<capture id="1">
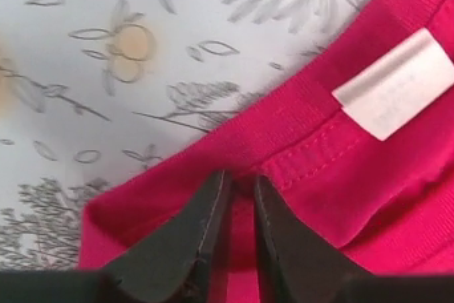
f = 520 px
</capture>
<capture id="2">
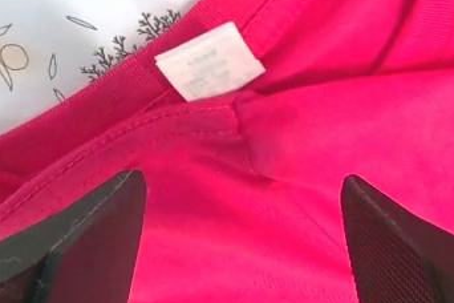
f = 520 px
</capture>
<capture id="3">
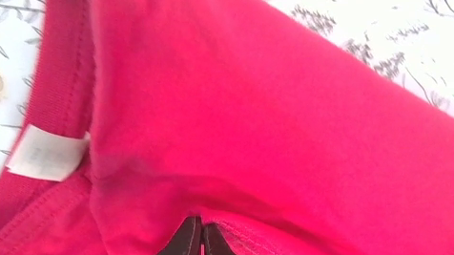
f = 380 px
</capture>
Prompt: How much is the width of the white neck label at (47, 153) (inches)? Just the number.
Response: 1.0

